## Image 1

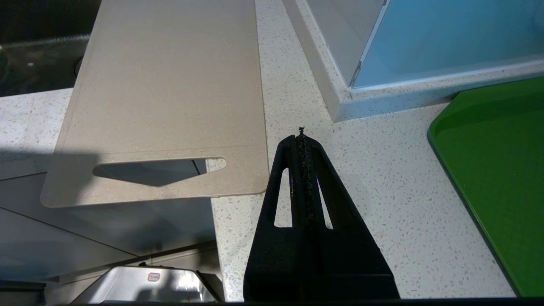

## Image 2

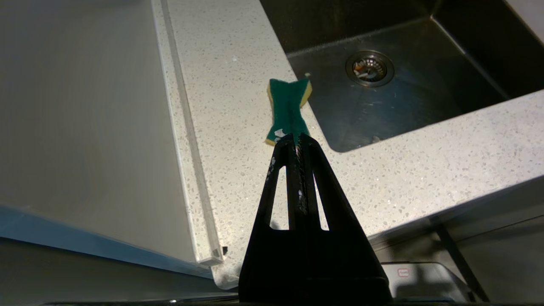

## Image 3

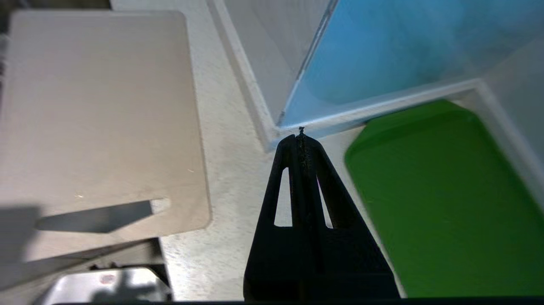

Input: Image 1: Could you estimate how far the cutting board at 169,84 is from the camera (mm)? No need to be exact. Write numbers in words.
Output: three hundred eighty-two millimetres
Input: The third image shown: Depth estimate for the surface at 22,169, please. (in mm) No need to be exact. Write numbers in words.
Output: three hundred forty-seven millimetres
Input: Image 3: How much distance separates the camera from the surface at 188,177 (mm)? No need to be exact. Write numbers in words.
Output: three hundred seventy-nine millimetres
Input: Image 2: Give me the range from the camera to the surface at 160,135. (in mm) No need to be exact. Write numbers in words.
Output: two hundred sixty millimetres
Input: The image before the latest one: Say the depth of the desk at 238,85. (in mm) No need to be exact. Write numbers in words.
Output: three hundred eighty-six millimetres
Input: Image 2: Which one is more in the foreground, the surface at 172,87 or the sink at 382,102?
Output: the surface at 172,87
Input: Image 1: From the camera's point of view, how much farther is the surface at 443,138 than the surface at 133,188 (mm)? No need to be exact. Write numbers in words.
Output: fifty-one millimetres
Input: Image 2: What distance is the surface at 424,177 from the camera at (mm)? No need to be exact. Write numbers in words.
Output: three hundred twelve millimetres
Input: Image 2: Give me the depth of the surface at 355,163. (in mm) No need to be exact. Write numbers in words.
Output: three hundred twenty-three millimetres
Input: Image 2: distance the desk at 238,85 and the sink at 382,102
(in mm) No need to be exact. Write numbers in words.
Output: three hundred eighty-one millimetres
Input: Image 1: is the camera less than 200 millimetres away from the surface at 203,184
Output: no
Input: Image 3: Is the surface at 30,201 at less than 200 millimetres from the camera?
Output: no
